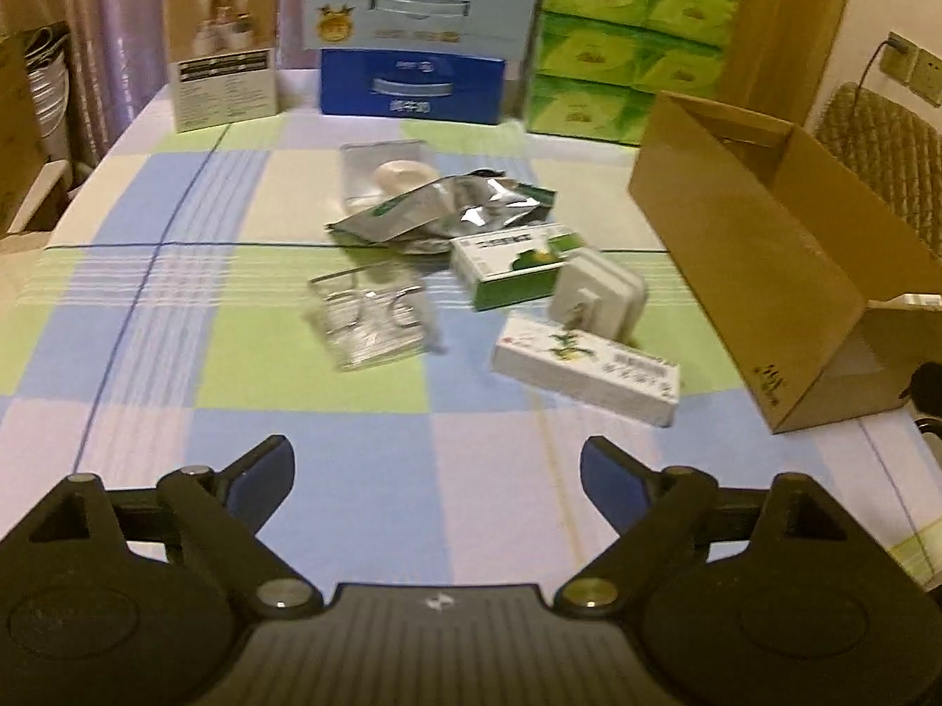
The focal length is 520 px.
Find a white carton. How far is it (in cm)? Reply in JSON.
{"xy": [584, 366], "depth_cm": 32.6}
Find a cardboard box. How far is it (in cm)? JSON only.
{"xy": [798, 262], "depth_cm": 30.0}
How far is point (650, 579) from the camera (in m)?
0.062
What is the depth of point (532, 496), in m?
0.283
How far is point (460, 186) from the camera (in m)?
0.437
